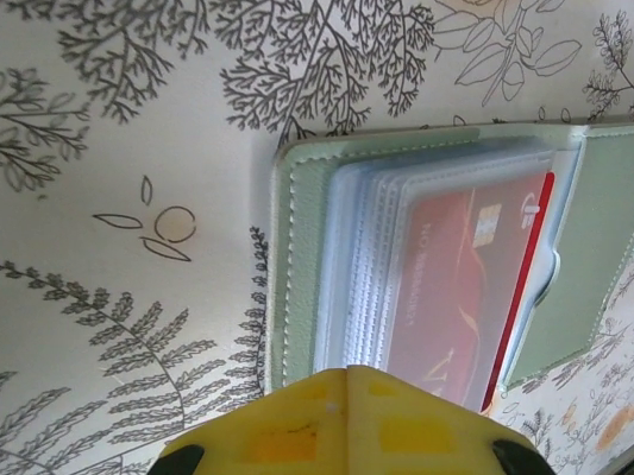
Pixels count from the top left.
Query: How far is the spot at (x=614, y=192) from me, looking through this camera?
Result: 16.0cm
Query: Between the spot at (x=12, y=252) and the spot at (x=627, y=436), what's the distance?
Result: 44.3cm
Query: Give the 3D distance separating the spot at (x=66, y=121) and the spot at (x=306, y=175).
Result: 4.3cm
Query: Depth comparison between the spot at (x=12, y=252) and the spot at (x=594, y=436): which is farther?
Result: the spot at (x=594, y=436)
Query: From the camera, how far is the spot at (x=296, y=185)?
Result: 9.5cm
